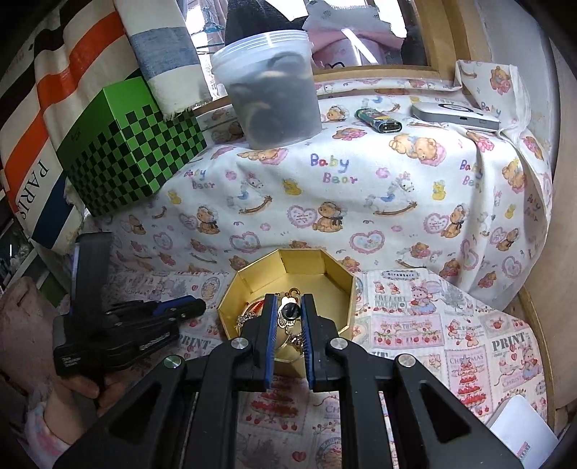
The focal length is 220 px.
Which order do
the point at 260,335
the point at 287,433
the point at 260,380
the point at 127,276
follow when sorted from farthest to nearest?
the point at 127,276 > the point at 287,433 > the point at 260,335 > the point at 260,380

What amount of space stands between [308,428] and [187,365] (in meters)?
0.125

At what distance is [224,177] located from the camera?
0.195 m

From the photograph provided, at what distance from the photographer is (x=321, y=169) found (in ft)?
0.551

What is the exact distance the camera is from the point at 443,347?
0.482 ft

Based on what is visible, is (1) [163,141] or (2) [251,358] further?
(1) [163,141]

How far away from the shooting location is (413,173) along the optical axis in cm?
15.0

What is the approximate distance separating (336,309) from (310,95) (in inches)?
7.93

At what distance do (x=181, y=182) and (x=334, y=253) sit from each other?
0.590 ft

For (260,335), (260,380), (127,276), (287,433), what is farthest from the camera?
(127,276)

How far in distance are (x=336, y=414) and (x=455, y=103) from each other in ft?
1.126

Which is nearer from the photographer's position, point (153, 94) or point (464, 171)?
point (464, 171)

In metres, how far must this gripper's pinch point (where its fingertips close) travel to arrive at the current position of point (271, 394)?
0.097

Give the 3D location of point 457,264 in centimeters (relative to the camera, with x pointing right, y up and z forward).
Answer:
(20.0, -2.6, 20.6)

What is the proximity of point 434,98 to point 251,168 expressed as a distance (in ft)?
0.785

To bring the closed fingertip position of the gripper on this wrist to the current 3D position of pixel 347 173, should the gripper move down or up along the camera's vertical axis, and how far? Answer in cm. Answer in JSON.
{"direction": "up", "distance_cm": 9.2}

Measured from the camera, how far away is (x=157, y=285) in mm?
300

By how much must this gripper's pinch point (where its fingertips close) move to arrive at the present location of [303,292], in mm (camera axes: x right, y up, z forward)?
(15, -16, 103)

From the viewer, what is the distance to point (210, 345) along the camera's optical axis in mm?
205

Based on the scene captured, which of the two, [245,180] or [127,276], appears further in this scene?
[127,276]

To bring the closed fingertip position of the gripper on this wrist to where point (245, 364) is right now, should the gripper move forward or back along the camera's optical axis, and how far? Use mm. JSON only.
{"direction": "back", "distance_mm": 58}

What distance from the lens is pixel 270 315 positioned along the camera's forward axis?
0.099 meters

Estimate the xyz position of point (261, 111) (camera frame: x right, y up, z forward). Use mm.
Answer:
(-23, 113, 164)

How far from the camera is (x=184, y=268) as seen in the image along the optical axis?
0.313m

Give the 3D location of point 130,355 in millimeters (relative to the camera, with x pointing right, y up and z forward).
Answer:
(-114, -81, 113)

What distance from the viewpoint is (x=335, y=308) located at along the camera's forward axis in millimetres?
206

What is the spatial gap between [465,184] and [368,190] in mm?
97
